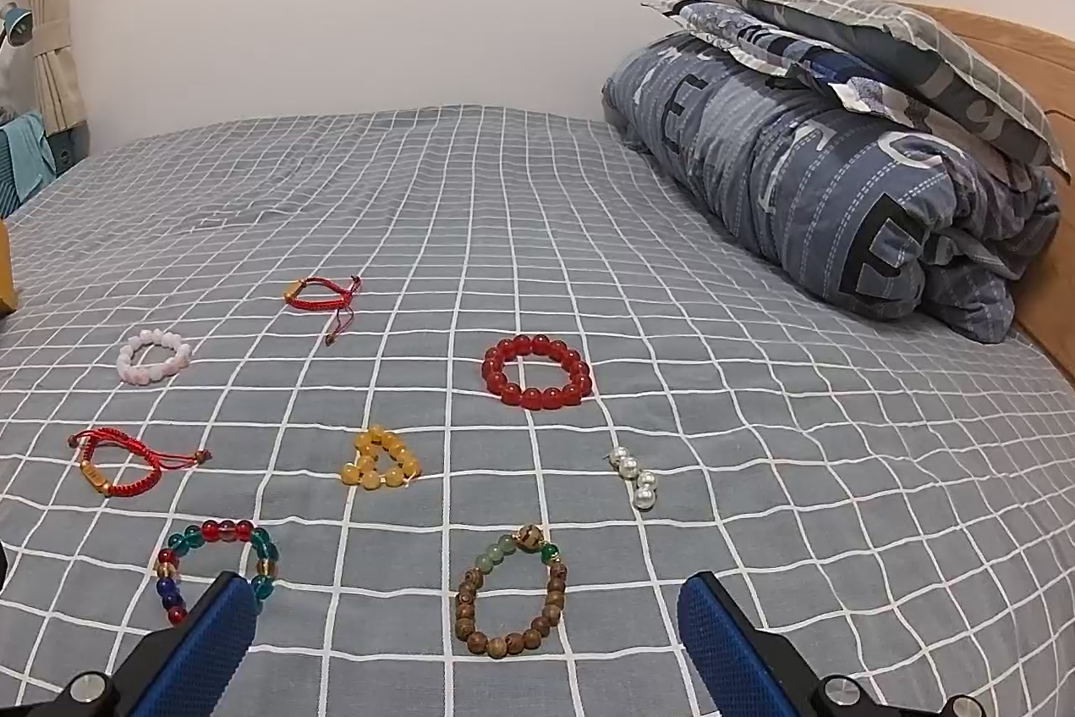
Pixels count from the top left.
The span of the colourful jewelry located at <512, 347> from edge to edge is 0.074 m.
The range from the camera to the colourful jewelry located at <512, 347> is 0.368 m.
